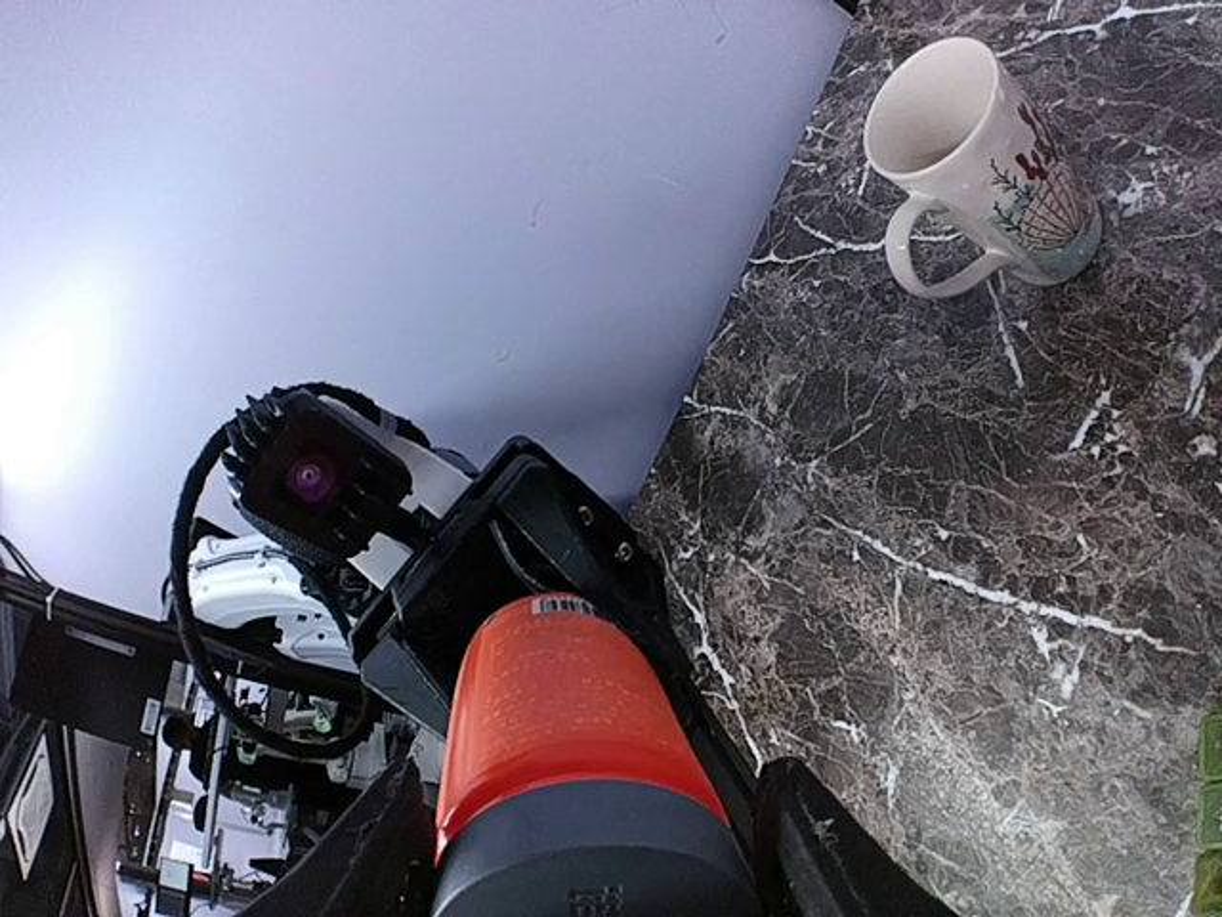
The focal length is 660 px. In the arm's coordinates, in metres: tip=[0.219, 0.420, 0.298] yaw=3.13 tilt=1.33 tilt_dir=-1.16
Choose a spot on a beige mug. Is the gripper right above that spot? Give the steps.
Beige mug: pixel (927, 128)
Spot straight below the gripper: (595, 792)
Gap right in the picture ~ 0.073 m
Gap up in the picture ~ 0.314 m
Picture right, in the arm's axes = (cos(yaw), sin(yaw)) = (cos(3.13), sin(3.13)) = (-1.000, 0.012)
Picture up, in the arm's axes = (-sin(yaw), cos(yaw)) = (-0.012, -1.000)
Move = gap right * picture right + gap up * picture up = 0.073 * (-1.000, 0.012) + 0.314 * (-0.012, -1.000) = (-0.077, -0.313) m
New position = tip + move = (0.219, 0.420) + (-0.077, -0.313) = (0.142, 0.107) m
Length of the move = sqrt((-0.077)**2 + (-0.313)**2) = 0.322 m
Lined up (within 0.02 m)? 0.322 >= 0.02, so no
